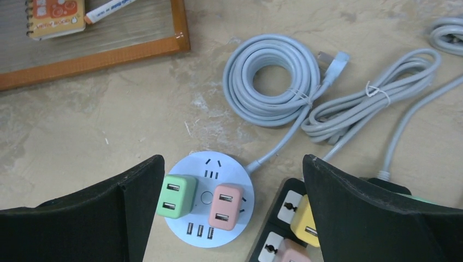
Operator: To reach the yellow plug, which vertical direction in the picture must the round white socket hub travel?
Robot: down
Operator: Horizontal direction for moving the yellow plug to the round white socket hub? (left/right)
Robot: left
